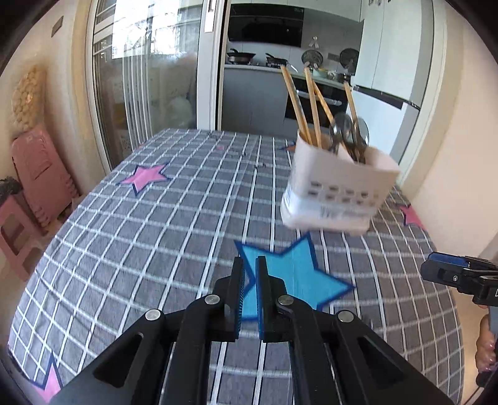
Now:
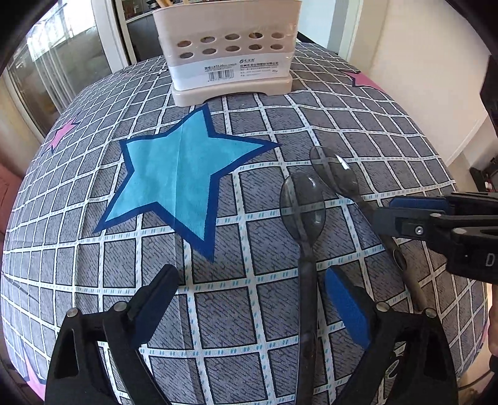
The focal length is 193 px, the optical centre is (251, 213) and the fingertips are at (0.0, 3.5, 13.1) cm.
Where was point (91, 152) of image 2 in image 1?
[200, 234]
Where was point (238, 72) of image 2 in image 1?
[340, 215]
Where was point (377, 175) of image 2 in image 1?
[405, 310]
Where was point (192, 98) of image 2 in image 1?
[300, 224]
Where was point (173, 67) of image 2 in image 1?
[299, 198]
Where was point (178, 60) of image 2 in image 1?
[305, 194]
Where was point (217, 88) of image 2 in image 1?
[320, 222]
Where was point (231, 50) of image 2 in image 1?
[344, 201]
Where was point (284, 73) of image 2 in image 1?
[367, 221]
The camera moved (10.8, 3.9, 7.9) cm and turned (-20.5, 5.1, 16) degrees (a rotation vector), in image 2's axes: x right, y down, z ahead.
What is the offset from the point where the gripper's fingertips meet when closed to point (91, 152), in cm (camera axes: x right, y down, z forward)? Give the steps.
Same point in image 1: (200, 234)
Lens distortion: too large to triangulate
Estimated depth: about 17.4 cm
Right of the camera: about -20.4 cm
Down from the camera: about -7.8 cm
Offset = (right, down, depth) - fingertips = (-20.4, -7.8, 17.4) - (0.0, 3.5, 13.1) = (-20.4, -11.3, 4.3) cm
Between the fingers? no
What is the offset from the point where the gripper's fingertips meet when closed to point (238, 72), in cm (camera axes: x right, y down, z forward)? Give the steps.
Same point in image 1: (340, 215)
Lens distortion: too large to triangulate
Estimated depth: about 17.5 cm
Right of the camera: about -1.4 cm
Down from the camera: about -16.0 cm
Offset = (right, down, depth) - fingertips = (-1.4, -16.0, 17.5) - (0.0, 3.5, 13.1) = (-1.4, -19.5, 4.4) cm
Between the fingers? no
